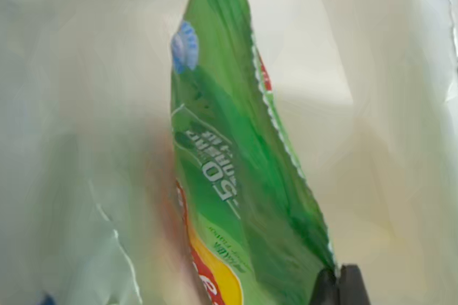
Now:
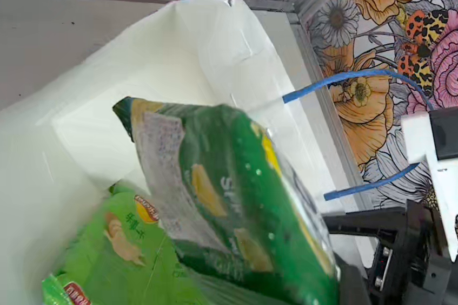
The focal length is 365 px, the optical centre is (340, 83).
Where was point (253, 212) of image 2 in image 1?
moved
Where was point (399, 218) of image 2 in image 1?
moved
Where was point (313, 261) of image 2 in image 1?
moved
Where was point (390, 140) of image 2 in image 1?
out of view
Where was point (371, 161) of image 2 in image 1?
out of view
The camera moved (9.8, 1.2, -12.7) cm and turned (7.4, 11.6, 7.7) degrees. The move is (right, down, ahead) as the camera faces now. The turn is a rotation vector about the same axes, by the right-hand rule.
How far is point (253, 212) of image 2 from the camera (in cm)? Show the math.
Match in image 1: it moved, so can't triangulate
Estimated depth ≈ 8.3 cm
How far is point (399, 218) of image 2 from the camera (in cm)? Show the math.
Match in image 1: it moved, so can't triangulate
Estimated depth ≈ 25.9 cm
